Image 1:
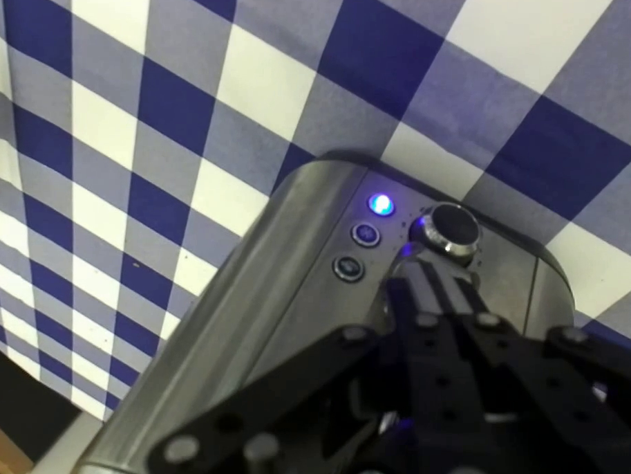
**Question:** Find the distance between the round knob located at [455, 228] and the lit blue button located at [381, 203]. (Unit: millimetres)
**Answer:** 33 millimeters

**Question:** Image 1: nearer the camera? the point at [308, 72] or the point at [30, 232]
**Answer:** the point at [308, 72]

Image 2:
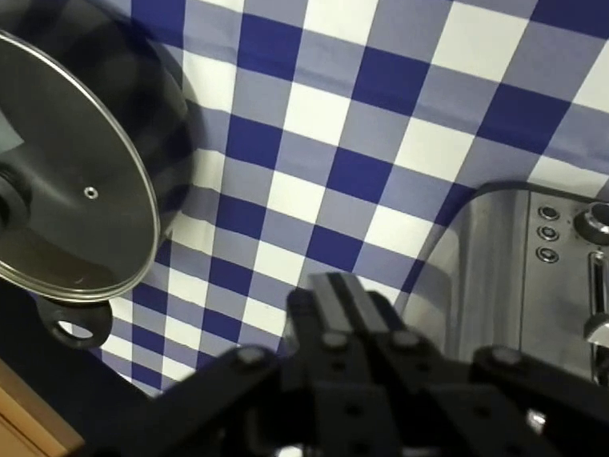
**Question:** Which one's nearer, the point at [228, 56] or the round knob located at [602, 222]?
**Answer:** the round knob located at [602, 222]

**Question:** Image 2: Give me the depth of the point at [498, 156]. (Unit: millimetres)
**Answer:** 433 millimeters

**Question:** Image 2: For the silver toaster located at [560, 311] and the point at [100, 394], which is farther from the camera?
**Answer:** the point at [100, 394]

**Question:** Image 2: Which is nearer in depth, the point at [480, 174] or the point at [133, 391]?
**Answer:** the point at [480, 174]

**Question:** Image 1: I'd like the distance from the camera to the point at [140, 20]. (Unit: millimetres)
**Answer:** 256 millimeters

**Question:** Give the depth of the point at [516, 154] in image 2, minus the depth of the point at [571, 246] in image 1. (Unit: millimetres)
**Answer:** 196 millimeters

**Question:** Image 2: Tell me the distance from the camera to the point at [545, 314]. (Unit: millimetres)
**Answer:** 344 millimeters

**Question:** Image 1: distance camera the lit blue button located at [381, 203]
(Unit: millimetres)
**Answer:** 209 millimeters

